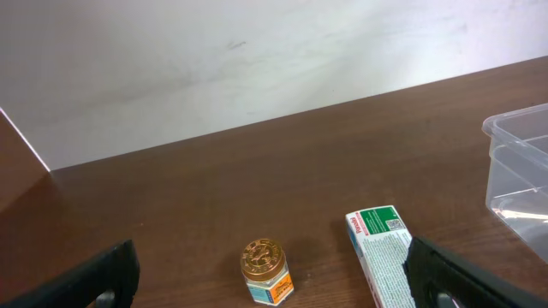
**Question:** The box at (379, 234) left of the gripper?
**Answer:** no

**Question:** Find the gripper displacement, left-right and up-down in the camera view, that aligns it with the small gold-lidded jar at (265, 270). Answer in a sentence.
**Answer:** Move 7 mm to the left and 118 mm down to align with the small gold-lidded jar at (265, 270).

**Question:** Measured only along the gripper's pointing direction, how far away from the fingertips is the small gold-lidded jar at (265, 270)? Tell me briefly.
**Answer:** Around 96 mm to go.

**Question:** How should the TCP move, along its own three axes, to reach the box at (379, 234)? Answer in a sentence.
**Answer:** The fingertips will meet the box at (379, 234) after a gripper-frame move of 100 mm to the right, 112 mm down and 132 mm forward.

